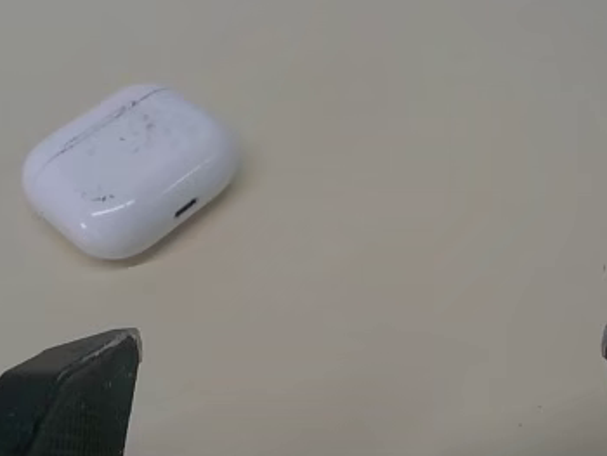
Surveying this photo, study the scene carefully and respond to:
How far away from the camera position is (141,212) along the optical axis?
162 millimetres

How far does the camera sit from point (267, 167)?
0.19 m

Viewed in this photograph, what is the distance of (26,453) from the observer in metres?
0.06

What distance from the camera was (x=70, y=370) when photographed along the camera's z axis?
0.07 meters

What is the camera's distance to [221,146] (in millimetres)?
175

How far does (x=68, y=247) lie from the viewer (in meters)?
0.17

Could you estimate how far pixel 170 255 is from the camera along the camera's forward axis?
17.3 centimetres
